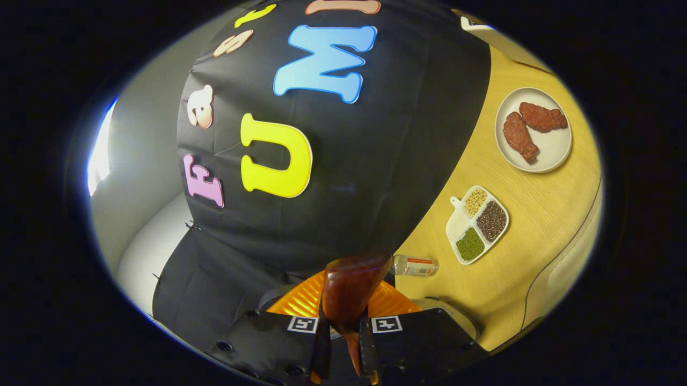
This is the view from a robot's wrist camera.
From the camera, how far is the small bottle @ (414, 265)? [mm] About 383 millimetres.
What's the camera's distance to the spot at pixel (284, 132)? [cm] About 47.9 centimetres.
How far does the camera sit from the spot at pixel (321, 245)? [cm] About 71.7 centimetres.
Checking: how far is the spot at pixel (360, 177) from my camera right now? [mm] About 544 millimetres.
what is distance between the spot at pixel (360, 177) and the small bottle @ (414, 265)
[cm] About 34.0 centimetres.
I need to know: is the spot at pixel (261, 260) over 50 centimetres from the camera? Yes.
